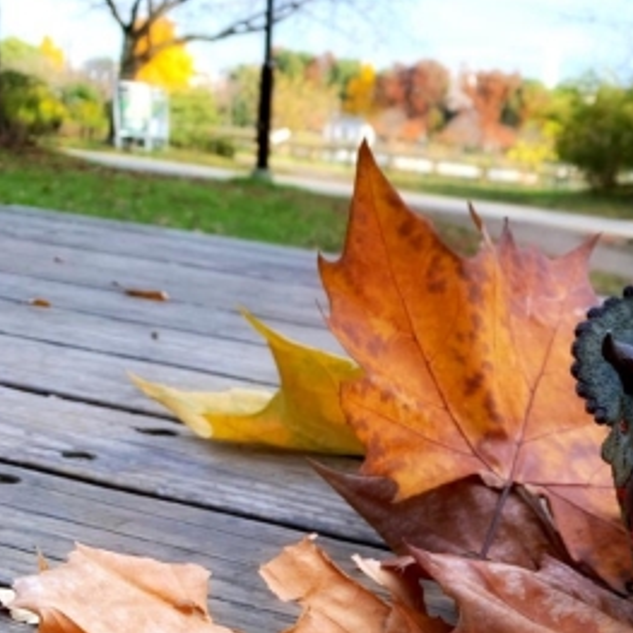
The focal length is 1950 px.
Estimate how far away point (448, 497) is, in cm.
47.7
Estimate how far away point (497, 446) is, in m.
0.482
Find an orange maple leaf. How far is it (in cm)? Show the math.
Location: (470, 364)
Edge pixels: (359, 157), (619, 576)
Apparent size = √((619 - 359)² + (576 - 157)²) = 493 px
Real size ≈ 12.2 cm
Depth = focal length · real size / apparent size = 1950 · 12.2 / 493 = 48.3 cm
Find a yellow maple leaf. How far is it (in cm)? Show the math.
Location: (273, 407)
Edge pixels: (145, 393), (340, 403)
Apparent size = √((340 - 145)² + (403 - 393)²) = 195 px
Real size ≈ 6.1 cm
Depth = focal length · real size / apparent size = 1950 · 6.1 / 195 = 61.0 cm
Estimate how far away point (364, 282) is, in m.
0.481
